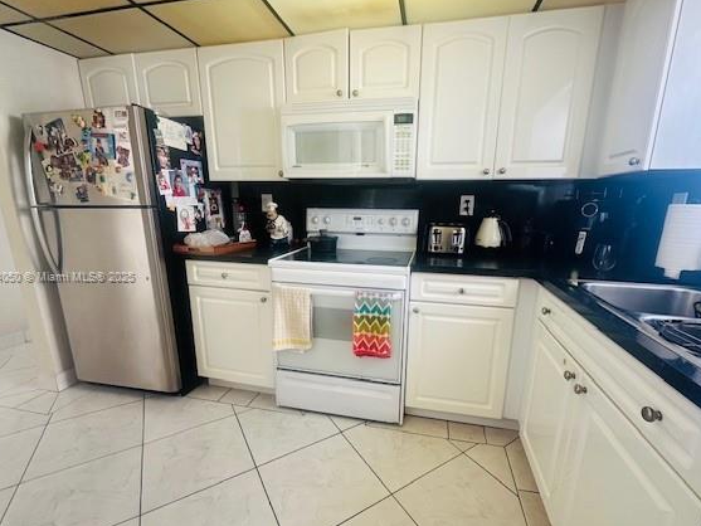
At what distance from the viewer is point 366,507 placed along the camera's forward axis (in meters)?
1.26

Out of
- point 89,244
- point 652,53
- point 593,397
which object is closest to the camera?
point 593,397

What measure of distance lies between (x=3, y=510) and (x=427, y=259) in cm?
208

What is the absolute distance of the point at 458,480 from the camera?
4.51ft

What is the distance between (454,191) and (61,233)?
226 centimetres

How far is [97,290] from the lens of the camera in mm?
1905

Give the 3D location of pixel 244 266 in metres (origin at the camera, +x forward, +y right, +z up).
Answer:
(1.82, -0.58, -0.02)

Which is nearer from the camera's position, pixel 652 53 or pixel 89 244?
pixel 652 53

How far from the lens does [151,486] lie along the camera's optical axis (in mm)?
1380

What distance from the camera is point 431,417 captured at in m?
1.77

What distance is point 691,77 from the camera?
3.53ft

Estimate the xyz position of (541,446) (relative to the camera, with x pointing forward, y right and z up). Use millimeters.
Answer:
(1222, 764, -731)

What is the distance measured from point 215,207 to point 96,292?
0.84 m

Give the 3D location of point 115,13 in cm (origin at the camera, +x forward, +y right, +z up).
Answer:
(167, -113, 120)

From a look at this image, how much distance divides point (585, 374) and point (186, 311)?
2019 millimetres

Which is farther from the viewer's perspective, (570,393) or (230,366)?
(230,366)

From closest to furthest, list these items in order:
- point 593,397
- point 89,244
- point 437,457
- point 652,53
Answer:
point 593,397
point 652,53
point 437,457
point 89,244

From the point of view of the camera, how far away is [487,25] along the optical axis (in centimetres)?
159

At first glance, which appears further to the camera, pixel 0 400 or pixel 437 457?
pixel 0 400

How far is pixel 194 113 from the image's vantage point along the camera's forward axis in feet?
6.72

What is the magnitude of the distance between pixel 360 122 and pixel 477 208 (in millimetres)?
854

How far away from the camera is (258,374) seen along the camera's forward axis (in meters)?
1.94

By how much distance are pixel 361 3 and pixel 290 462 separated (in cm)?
215
